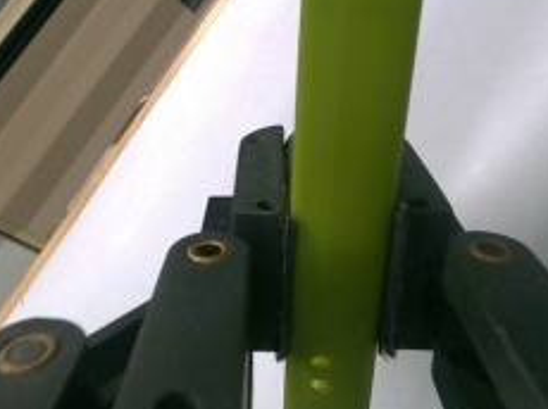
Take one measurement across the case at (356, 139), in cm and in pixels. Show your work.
True size ≈ 1.5 cm
Endpoints: (293, 135), (400, 143)
Size in the image = sqrt((400 - 293)^2 + (143 - 135)^2) = 107 px
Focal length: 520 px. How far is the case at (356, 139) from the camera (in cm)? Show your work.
Depth = focal length * true size / size in the image = 520 * 1.5 / 107 = 7.3 cm
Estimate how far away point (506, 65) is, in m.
0.195
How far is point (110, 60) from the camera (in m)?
1.451
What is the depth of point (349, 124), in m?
0.073
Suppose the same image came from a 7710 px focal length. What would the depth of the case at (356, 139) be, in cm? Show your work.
Depth = focal length * true size / size in the image = 7710 * 1.5 / 107 = 108.1 cm
